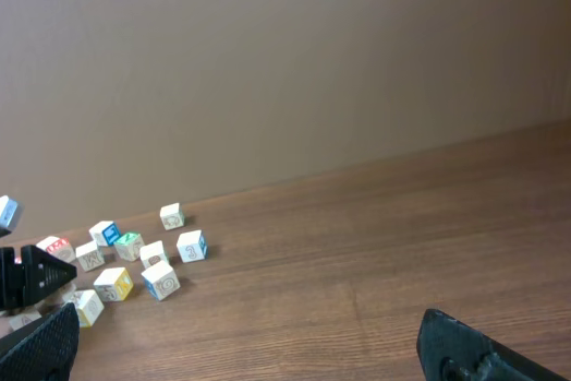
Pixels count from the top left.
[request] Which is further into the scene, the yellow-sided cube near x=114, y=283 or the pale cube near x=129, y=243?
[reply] The pale cube.
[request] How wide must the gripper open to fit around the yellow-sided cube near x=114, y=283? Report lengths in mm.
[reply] 45 millimetres.
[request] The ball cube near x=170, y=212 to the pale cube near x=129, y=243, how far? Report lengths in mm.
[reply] 84 millimetres.
